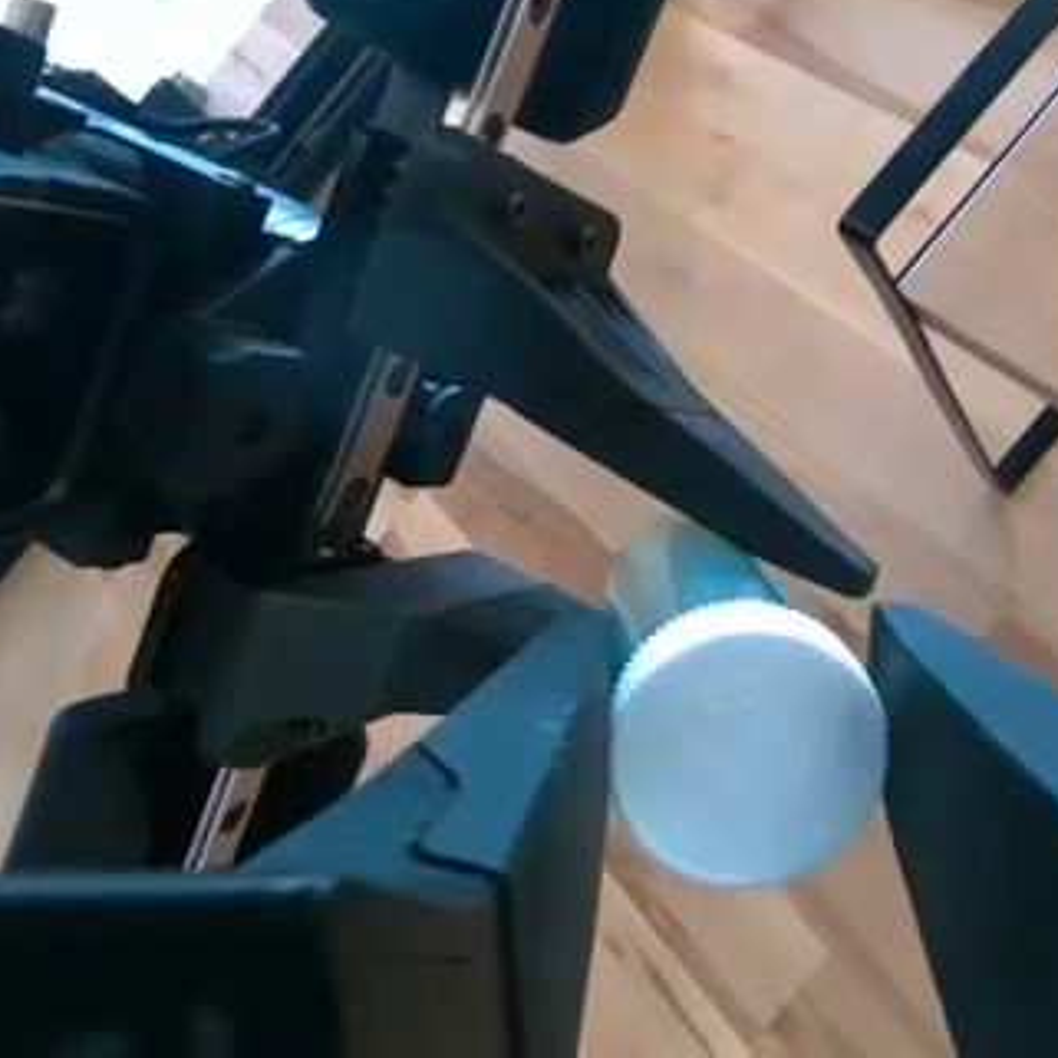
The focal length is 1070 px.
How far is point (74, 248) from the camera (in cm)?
14.0
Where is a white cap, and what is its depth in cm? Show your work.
Position in the image: (749, 716)
Edges: (749, 601), (749, 884)
Apparent span = 884 - 601 = 283 px
Physical span ≈ 2.6 cm
Depth = focal length × physical span / apparent span = 1070 × 2.6 / 283 = 9.8 cm
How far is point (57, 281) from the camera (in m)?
0.139
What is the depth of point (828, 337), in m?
0.448
